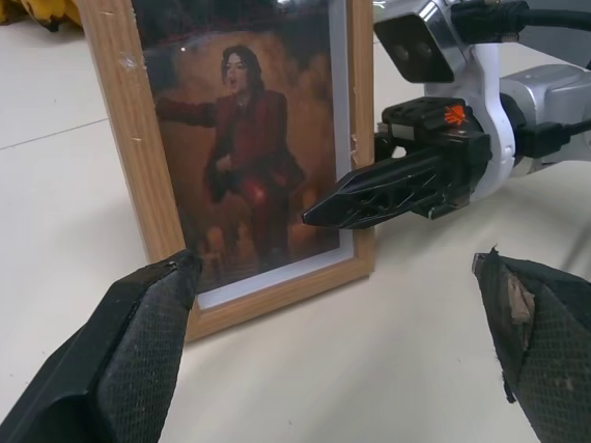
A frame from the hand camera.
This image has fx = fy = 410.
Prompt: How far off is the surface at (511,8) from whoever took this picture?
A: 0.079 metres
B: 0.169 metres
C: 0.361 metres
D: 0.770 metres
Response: B

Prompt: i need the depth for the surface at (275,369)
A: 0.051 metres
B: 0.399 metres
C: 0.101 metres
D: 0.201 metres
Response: D

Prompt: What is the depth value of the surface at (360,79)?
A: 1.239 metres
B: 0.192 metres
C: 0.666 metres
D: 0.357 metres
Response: B

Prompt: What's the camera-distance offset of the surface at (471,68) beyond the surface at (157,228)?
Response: 0.030 metres

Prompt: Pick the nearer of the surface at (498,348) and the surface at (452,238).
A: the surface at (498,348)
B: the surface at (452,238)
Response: A

